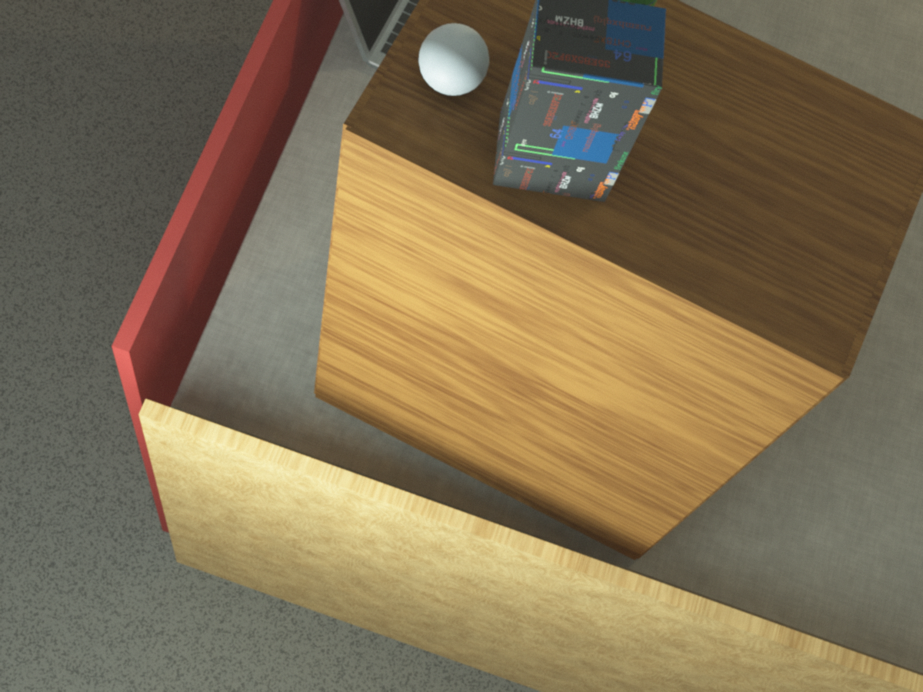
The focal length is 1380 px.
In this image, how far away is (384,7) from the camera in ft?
6.20

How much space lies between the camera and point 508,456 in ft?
5.20

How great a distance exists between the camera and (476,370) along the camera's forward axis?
141.2cm

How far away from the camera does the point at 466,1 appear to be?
1.17 metres

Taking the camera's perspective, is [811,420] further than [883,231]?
Yes

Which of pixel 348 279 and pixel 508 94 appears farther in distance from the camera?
pixel 348 279

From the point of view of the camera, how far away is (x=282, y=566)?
81.06 inches

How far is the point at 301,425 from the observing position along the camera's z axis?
1702 mm

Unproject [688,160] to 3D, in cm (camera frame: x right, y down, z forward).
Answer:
(18.8, -15.4, 114.3)

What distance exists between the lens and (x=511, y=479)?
1.65m

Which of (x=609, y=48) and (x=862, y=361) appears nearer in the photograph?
(x=609, y=48)

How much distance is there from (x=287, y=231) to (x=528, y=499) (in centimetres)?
47.0

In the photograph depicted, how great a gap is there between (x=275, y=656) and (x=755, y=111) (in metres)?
1.41

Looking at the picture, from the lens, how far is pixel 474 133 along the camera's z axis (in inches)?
44.30

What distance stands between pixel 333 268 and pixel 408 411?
0.994ft

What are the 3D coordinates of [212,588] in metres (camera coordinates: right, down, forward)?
(-0.412, 0.401, 2.283)

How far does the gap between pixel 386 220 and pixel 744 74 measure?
1.093 ft
